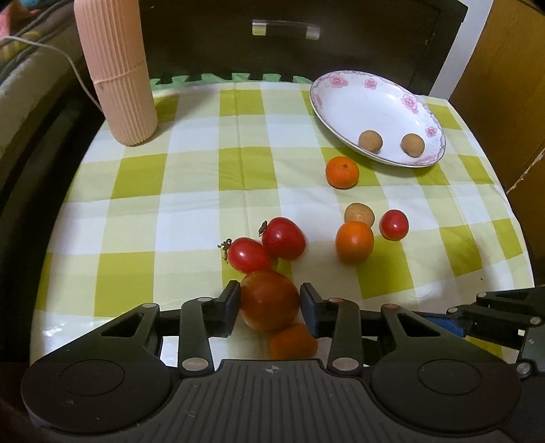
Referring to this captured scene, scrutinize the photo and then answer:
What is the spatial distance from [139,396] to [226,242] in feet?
0.497

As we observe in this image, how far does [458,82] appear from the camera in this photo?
0.656 metres

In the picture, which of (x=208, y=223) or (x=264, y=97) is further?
(x=264, y=97)

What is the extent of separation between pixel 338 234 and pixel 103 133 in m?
0.307

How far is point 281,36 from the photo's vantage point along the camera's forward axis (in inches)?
11.19

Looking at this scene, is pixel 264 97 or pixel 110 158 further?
pixel 264 97

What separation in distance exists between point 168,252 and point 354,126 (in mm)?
256

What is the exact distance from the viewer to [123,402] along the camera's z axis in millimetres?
41

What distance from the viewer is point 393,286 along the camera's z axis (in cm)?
20.6

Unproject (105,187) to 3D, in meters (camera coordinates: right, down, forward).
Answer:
(-0.174, -0.044, 0.223)

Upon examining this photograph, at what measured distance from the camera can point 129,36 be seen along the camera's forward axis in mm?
148

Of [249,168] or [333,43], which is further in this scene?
[333,43]

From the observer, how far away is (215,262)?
202 mm

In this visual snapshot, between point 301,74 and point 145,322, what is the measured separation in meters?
0.389

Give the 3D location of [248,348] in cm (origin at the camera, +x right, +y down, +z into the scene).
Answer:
(-1.7, 8.7, 17.2)

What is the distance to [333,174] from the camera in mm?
237

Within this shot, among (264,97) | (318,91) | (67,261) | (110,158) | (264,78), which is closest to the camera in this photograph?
(67,261)

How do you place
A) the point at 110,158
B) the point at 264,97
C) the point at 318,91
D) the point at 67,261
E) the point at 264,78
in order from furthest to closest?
the point at 264,78, the point at 264,97, the point at 318,91, the point at 110,158, the point at 67,261

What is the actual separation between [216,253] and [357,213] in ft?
0.410

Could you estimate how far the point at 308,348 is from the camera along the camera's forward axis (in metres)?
0.154

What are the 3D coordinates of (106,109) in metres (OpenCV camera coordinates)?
(-0.169, -0.123, 0.199)

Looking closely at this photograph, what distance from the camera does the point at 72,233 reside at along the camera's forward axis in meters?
0.194

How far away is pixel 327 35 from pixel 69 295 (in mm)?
441
